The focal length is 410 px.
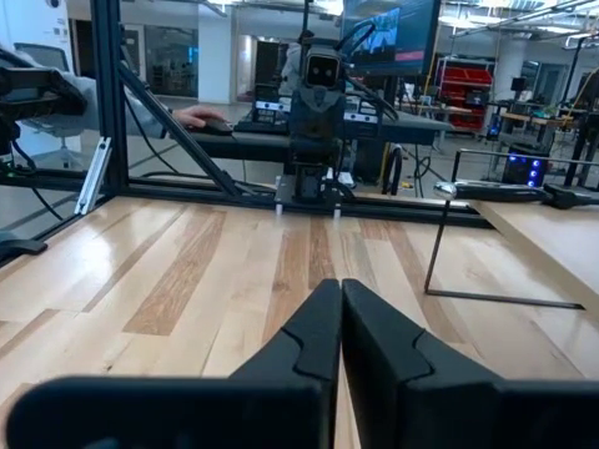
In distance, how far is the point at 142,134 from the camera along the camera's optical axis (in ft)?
2.52

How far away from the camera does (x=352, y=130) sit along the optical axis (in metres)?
0.59

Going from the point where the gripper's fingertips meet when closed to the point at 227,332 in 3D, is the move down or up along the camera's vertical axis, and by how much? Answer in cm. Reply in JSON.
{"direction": "down", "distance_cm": 8.6}

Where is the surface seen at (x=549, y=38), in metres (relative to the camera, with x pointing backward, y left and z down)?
(-3.988, -2.481, -1.849)

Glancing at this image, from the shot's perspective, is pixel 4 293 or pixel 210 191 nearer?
pixel 4 293

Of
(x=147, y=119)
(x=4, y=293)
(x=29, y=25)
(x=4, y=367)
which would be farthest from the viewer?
(x=29, y=25)

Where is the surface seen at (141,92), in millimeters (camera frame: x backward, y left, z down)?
(-700, 272, -227)

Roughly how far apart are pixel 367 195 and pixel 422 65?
0.42m

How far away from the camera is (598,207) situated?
0.40m

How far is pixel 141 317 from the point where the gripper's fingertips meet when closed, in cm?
35.0

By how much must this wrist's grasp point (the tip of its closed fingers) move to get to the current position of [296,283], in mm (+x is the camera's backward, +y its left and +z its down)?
(-392, 15, 54)

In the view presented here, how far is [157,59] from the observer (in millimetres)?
3860

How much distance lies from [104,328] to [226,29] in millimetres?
3959

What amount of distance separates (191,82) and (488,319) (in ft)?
13.07

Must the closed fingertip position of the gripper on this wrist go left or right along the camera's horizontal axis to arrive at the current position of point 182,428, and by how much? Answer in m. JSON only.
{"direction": "left", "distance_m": 0.022}

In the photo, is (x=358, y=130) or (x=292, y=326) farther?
(x=358, y=130)

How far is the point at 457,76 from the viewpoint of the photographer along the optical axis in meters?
4.12

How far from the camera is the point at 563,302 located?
1.685 ft

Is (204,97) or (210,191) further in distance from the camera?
(204,97)

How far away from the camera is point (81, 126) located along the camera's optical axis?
75.1cm

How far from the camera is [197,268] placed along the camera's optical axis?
518 mm

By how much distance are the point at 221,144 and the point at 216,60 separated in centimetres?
314.6

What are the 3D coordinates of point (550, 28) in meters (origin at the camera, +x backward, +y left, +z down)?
(-3.983, -2.490, -1.946)

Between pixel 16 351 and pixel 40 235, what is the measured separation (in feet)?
0.88

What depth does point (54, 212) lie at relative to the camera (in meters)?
0.63

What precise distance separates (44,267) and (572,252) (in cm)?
53.1

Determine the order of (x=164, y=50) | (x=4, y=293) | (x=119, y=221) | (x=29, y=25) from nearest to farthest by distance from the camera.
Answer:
1. (x=4, y=293)
2. (x=119, y=221)
3. (x=29, y=25)
4. (x=164, y=50)
